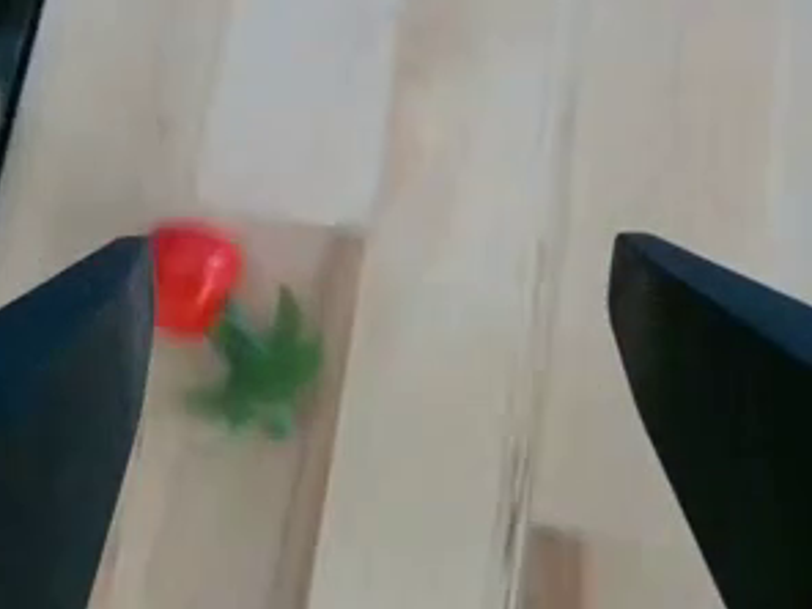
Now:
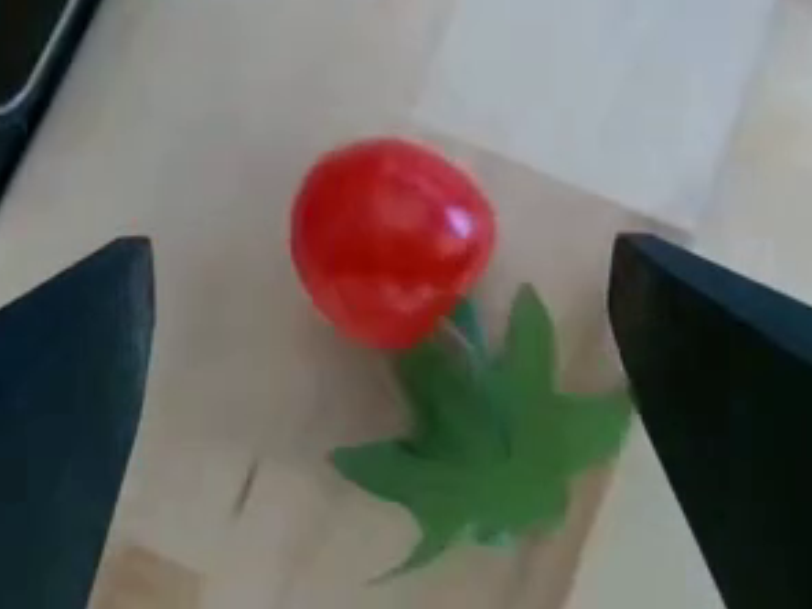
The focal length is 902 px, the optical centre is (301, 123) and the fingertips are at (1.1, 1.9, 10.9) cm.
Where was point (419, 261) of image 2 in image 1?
[196, 287]
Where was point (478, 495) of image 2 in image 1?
[267, 404]
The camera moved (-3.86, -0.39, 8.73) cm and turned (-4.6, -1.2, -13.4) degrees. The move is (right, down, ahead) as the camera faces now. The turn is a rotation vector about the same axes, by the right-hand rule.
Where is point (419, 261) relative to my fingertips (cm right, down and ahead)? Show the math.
In image 1: (196, 287)
Lens distortion: small
Corrected for the turn = (196, 287) rotated by (4.6, 1.2, 13.4) degrees = (190, 187)
Shift in x = 190 - 419 = -229 px
Pixels from centre = 190 - 301 = -111 px
Depth = (focal length * move right - pixels from centre * move ahead) / shift = (902 * (-3.86) - (-111) * 8.73) / (-229) = (-3481.72 - (-969.03)) / (-229) = -2512.69 / (-229) = 11.0 cm
Right of the camera = (x - centre x) * depth / focal length = (419 - 301) * 11.0 / 902 = 1.4 cm
Down from the camera = (y - centre y) * depth / focal length = (261 - 123) * 11.0 / 902 = 1.7 cm
Offset = (right, down, depth) - fingertips = (1.4, 1.7, 11.0) - (1.1, 1.9, 10.9) = (0.3, -0.2, 0.1) cm
Would the fingertips close on that exact spot? yes
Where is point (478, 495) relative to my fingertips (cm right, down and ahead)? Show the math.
In image 1: (267, 404)
Lens distortion: small
Corrected for the turn = (267, 404) rotated by (4.6, 1.2, 13.4) degrees = (232, 314)
Shift in x = 232 - 478 = -246 px
Pixels from centre = 232 - 301 = -69 px
Depth = (focal length * move right - pixels from centre * move ahead) / shift = (902 * (-3.86) - (-69) * 8.73) / (-246) = (-3481.72 - (-602.37)) / (-246) = -2879.35 / (-246) = 11.7 cm
Right of the camera = (x - centre x) * depth / focal length = (478 - 301) * 11.7 / 902 = 2.3 cm
Down from the camera = (y - centre y) * depth / focal length = (495 - 123) * 11.7 / 902 = 4.8 cm
Offset = (right, down, depth) - fingertips = (2.3, 4.8, 11.7) - (1.1, 1.9, 10.9) = (1.2, 2.9, 0.8) cm
Would the fingertips close on that exact spot? no
